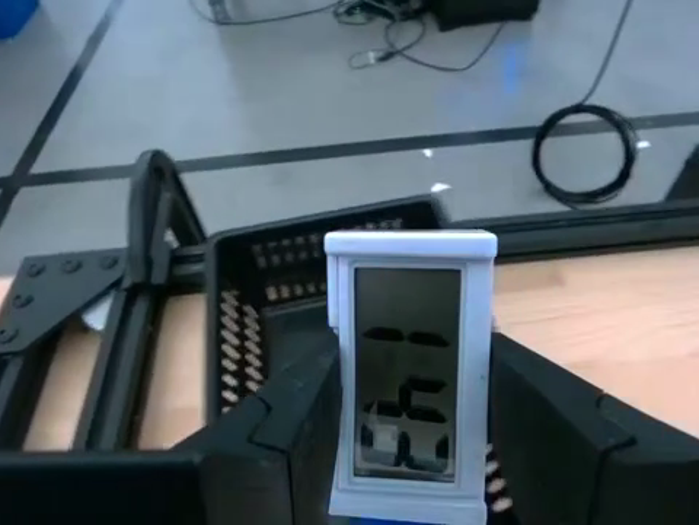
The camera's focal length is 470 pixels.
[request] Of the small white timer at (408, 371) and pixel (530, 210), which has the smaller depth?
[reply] The small white timer at (408, 371) sits closer.
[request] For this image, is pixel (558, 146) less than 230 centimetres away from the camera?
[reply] Yes
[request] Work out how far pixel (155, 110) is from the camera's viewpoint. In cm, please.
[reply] Looks like 188.9 centimetres.
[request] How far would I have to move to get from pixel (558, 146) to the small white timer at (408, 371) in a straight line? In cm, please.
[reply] Estimated: 167.0 centimetres.
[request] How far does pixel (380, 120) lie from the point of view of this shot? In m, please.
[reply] 1.763 metres, roughly.
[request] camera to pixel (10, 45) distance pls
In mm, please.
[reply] 2280 millimetres from the camera.
